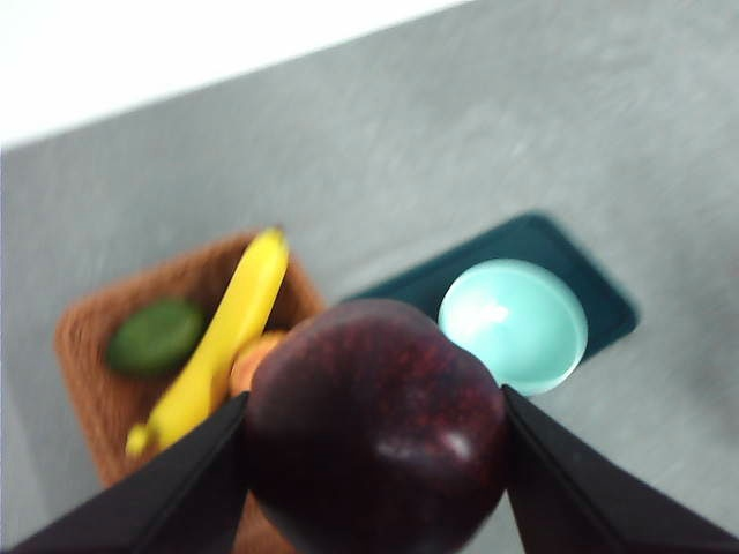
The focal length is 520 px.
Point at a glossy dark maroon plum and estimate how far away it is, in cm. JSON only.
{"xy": [375, 424], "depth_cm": 9.1}
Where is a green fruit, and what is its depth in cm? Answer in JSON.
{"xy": [152, 343], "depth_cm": 41.9}
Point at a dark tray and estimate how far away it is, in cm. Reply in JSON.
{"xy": [529, 237], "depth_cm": 57.0}
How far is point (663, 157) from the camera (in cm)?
64.9
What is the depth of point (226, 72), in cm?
65.5
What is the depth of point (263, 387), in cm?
10.5
